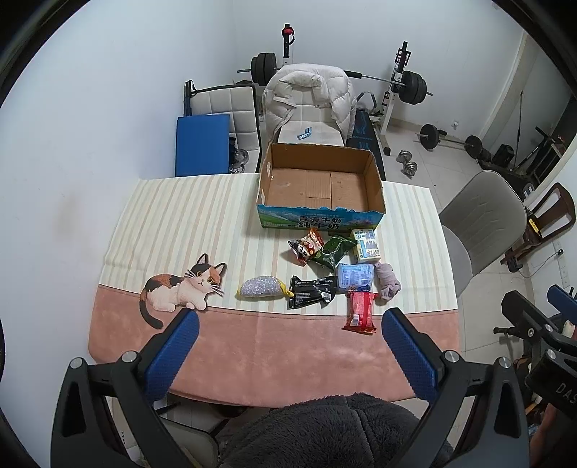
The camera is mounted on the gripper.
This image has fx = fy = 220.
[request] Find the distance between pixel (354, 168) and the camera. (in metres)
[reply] 0.706
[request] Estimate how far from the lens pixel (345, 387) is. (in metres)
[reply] 0.444
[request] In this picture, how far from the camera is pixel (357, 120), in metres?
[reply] 1.745
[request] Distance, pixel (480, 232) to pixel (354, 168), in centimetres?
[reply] 75.7
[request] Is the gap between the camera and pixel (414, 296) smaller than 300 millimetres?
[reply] no
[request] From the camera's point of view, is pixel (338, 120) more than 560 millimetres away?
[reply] yes
